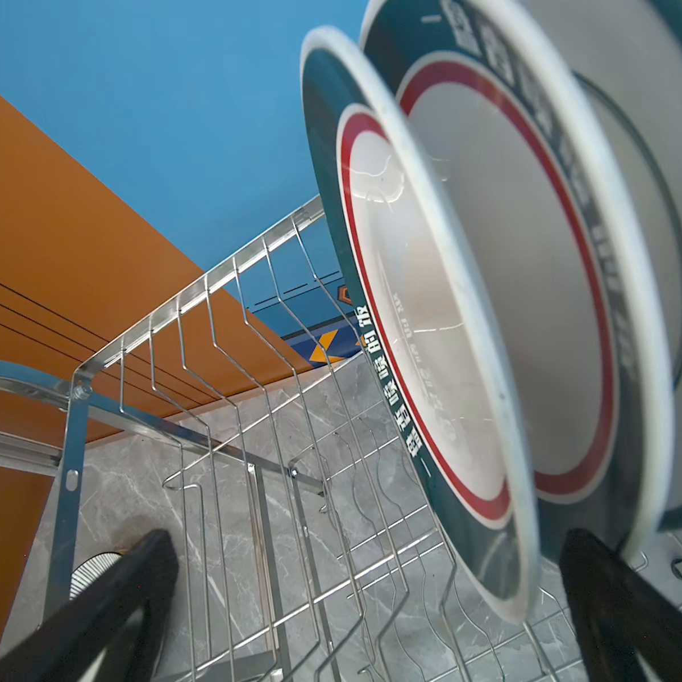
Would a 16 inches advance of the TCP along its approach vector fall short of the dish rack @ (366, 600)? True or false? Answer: false
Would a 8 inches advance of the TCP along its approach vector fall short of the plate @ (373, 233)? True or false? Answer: false
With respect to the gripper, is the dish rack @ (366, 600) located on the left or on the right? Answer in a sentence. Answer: With the gripper as reference, the dish rack @ (366, 600) sits to the left.
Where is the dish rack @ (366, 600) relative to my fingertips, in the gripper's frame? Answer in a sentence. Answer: The hand-frame displacement from the fingertips to the dish rack @ (366, 600) is 0.5 inches to the left, 14.0 inches down and 7.8 inches forward.
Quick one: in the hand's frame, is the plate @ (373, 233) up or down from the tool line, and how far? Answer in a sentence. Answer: The TCP, moving up or down in the gripper frame to center on the plate @ (373, 233), needs to go 1.9 inches up.
